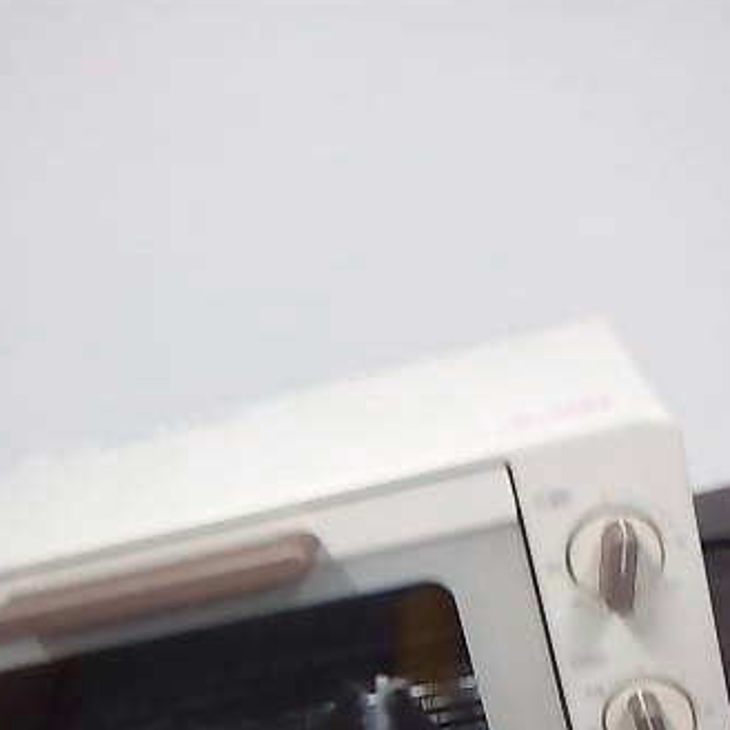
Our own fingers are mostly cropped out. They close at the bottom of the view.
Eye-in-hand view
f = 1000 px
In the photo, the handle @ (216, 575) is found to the left of the gripper.
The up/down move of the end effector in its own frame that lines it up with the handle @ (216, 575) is 3 in down.
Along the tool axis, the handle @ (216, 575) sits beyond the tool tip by 9 in.
